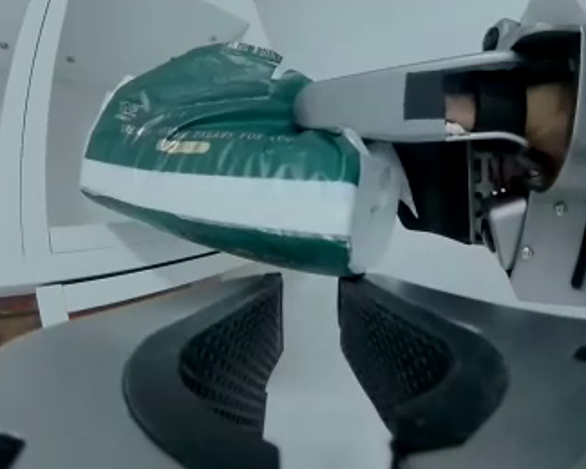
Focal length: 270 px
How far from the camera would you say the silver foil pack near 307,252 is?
Not in the image
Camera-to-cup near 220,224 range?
No cup visible
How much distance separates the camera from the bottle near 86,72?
Not in frame
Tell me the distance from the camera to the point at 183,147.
118 millimetres
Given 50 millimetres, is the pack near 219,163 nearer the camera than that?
Nope
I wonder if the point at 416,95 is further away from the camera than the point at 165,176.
Nope
